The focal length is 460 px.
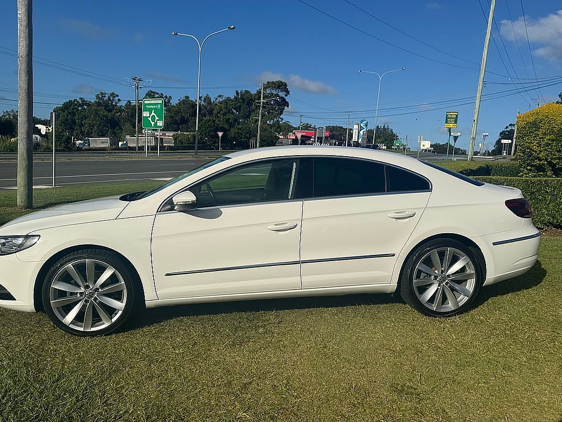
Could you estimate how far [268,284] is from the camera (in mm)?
3993

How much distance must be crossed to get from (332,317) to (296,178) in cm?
132

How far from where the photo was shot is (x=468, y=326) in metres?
4.10

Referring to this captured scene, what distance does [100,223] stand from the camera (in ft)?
12.4

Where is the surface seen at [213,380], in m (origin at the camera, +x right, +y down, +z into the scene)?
(-0.47, 1.17, 3.19)

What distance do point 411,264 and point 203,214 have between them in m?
1.90

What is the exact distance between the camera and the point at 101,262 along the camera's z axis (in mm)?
3753

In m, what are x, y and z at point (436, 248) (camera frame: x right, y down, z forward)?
(1.39, 0.33, 4.19)

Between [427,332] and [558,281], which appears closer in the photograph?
[427,332]

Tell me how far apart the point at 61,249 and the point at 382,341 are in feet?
8.88

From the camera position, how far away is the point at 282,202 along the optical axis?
401 cm

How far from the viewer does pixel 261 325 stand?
160 inches

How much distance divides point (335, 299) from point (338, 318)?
50 centimetres

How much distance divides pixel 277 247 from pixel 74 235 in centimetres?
166

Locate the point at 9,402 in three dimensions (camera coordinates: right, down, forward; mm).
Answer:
(-1687, 1185, 2833)

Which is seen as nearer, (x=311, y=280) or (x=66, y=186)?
(x=311, y=280)

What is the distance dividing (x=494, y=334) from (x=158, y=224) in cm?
297

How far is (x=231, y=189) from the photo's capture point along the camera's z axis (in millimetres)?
4228

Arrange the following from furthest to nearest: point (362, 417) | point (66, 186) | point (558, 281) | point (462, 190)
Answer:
1. point (66, 186)
2. point (558, 281)
3. point (462, 190)
4. point (362, 417)

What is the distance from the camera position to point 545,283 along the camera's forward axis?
524 cm

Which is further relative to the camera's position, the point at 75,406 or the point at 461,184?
the point at 461,184

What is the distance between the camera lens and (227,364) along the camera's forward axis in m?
3.40

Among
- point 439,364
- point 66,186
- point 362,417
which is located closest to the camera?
point 362,417
